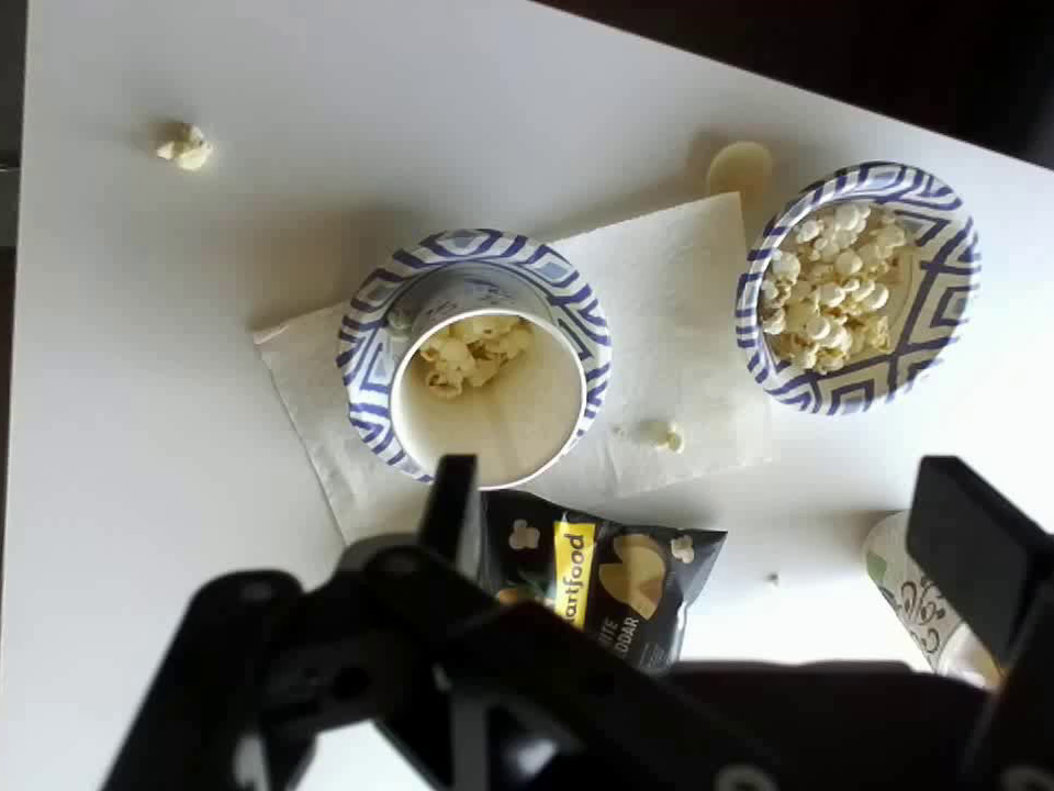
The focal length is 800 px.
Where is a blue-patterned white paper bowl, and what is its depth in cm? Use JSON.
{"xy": [893, 185], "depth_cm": 44.3}
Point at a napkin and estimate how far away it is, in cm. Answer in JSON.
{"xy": [659, 262], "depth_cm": 47.0}
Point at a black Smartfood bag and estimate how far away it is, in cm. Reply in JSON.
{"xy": [609, 572], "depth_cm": 51.7}
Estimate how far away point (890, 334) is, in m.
0.498
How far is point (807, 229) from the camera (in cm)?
47.4
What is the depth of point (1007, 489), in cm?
58.0
